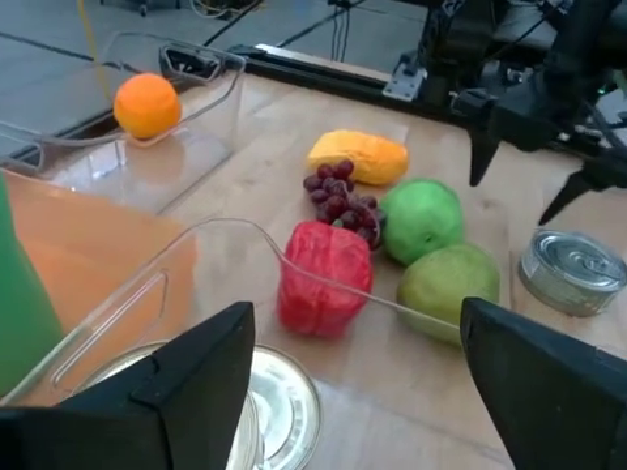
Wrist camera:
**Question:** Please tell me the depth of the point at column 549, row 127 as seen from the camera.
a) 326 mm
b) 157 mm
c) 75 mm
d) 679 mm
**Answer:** a

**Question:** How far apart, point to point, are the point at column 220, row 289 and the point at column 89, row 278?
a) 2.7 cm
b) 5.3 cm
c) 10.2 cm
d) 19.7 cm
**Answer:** c

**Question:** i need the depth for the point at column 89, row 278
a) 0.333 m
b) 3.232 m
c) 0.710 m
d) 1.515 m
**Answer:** a

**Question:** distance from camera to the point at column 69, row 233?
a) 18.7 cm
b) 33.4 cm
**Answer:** b

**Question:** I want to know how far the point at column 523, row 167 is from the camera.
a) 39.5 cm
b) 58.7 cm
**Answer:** b

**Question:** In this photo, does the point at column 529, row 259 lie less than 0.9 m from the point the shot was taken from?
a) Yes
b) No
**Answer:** a

